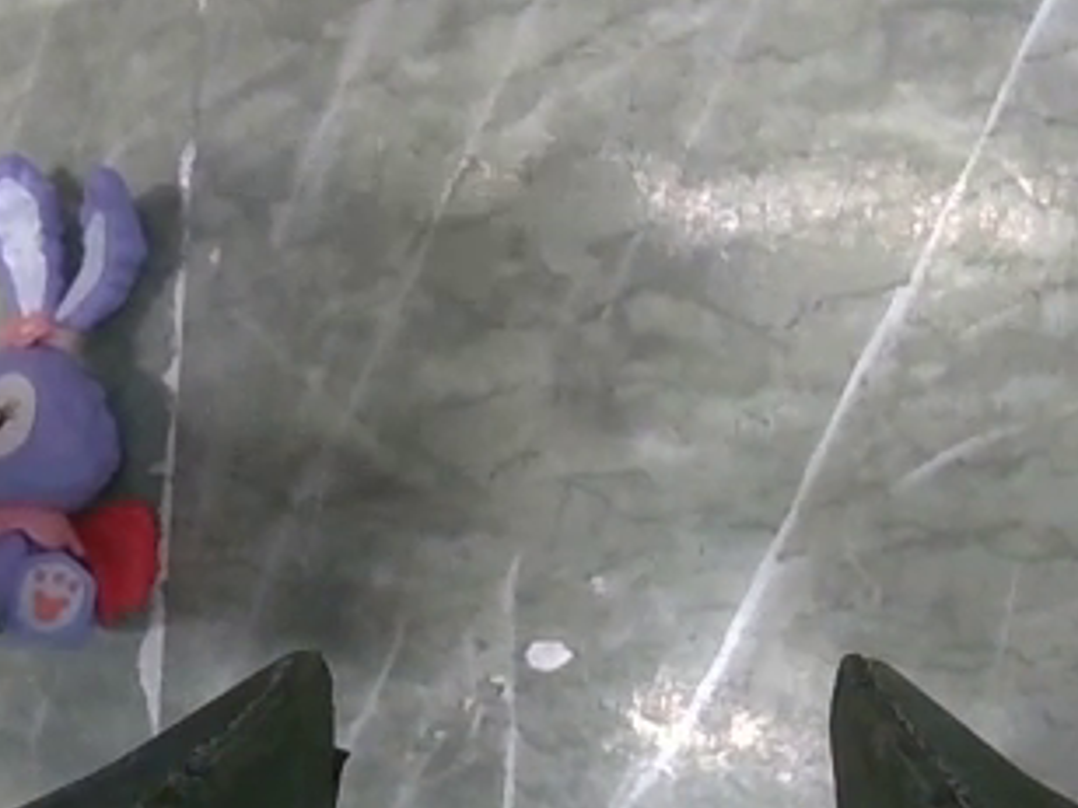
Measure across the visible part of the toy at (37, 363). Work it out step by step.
True size ≈ 8.9 cm
Edges: (27, 161), (51, 643)
Size in the image = √((51 − 27)² + (643 − 161)²) = 483 px
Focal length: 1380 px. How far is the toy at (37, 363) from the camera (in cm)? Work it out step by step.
Distance from the camera = focal length × true size ÷ size in the image = 1380 × 8.9 ÷ 483 = 25.4 cm
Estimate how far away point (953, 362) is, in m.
0.19
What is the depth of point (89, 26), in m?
0.26
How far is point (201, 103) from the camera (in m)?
0.25
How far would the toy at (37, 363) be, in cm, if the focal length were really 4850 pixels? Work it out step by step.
Distance from the camera = focal length × true size ÷ size in the image = 4850 × 8.9 ÷ 483 = 89.4 cm
